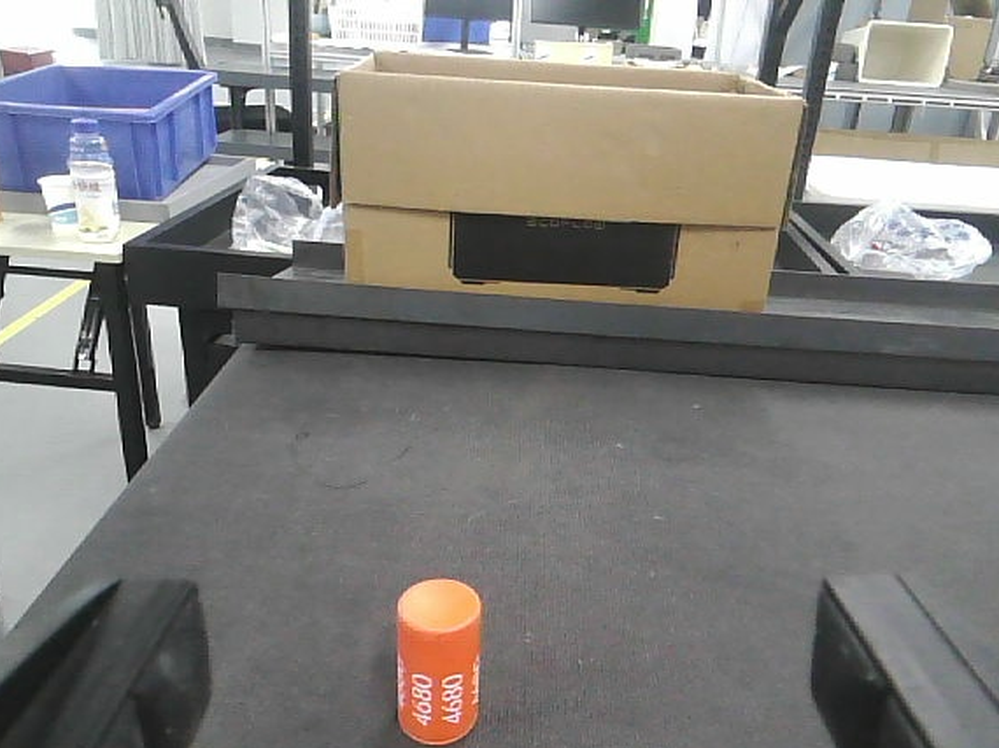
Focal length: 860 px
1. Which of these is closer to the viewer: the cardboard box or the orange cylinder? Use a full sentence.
Depth-wise, of the cardboard box and the orange cylinder, the nearer is the orange cylinder.
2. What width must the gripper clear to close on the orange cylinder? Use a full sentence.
Measured across, the orange cylinder comes to 4.4 cm.
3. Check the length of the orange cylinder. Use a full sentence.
The estimate for the length of the orange cylinder is 9.0 cm.
